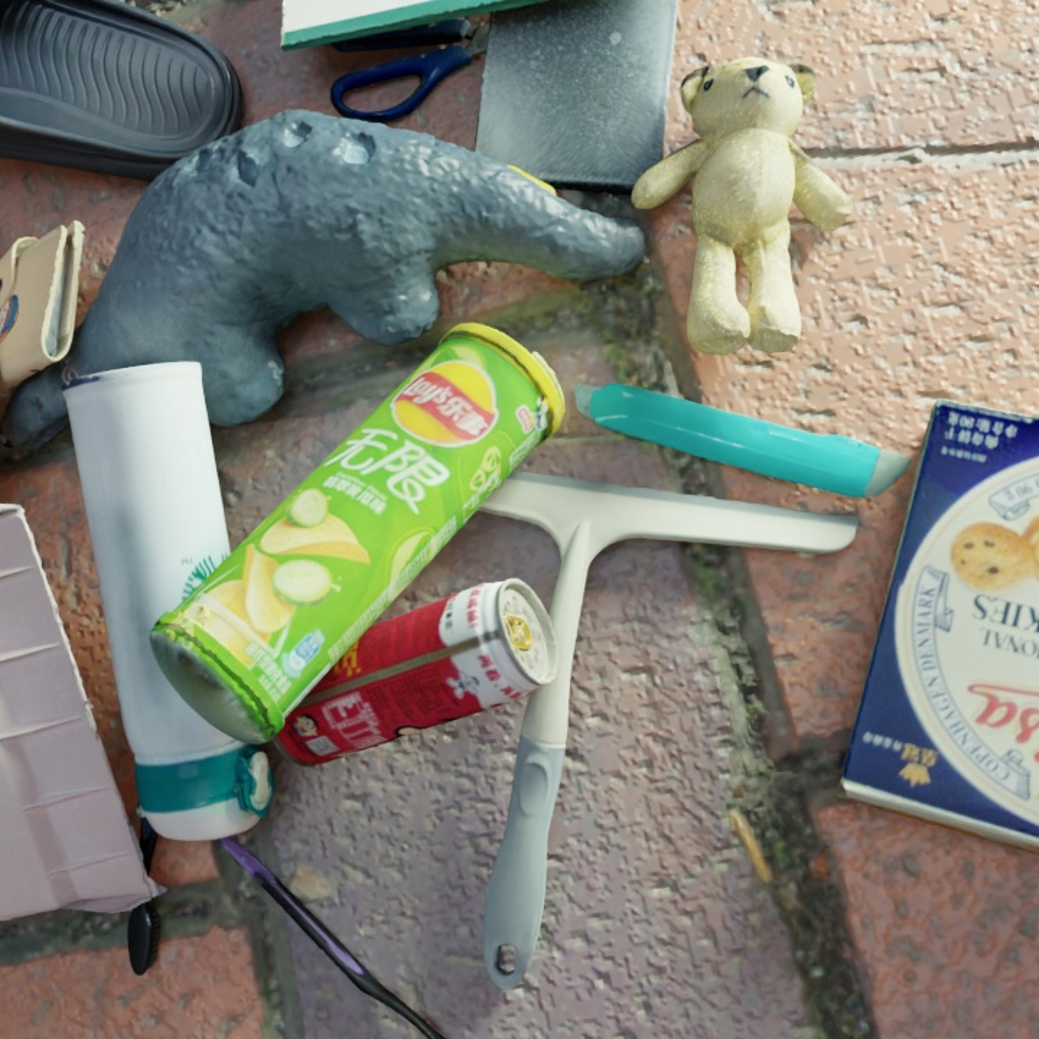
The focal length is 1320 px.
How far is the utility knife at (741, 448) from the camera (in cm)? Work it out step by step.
Opposite edges: (576, 401), (898, 478)
True span across the line of sight ≈ 15.9 cm
Apparent span = √((898 − 576)² + (478 − 401)²) = 331 px
Depth = focal length × true span / apparent span = 1320 × 15.9 / 331 = 63.4 cm
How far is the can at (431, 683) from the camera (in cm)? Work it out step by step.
Opposite edges: (276, 737), (554, 642)
True span across the line of sight ≈ 13.5 cm
Apparent span = √((554 − 276)² + (737 − 642)²) = 294 px
Depth = focal length × true span / apparent span = 1320 × 13.5 / 294 = 60.6 cm
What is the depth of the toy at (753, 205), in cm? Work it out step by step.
Opposite edges: (740, 57), (740, 349)
True span across the line of sight ≈ 13.8 cm
Apparent span = 349 − 57 = 292 px
Depth = focal length × true span / apparent span = 1320 × 13.8 / 292 = 62.4 cm
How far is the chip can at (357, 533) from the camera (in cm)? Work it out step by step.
Opposite edges: (190, 705), (540, 355)
True span across the line of sight ≈ 22.5 cm
Apparent span = √((540 − 190)² + (705 − 355)²) = 495 px
Depth = focal length × true span / apparent span = 1320 × 22.5 / 495 = 60.0 cm
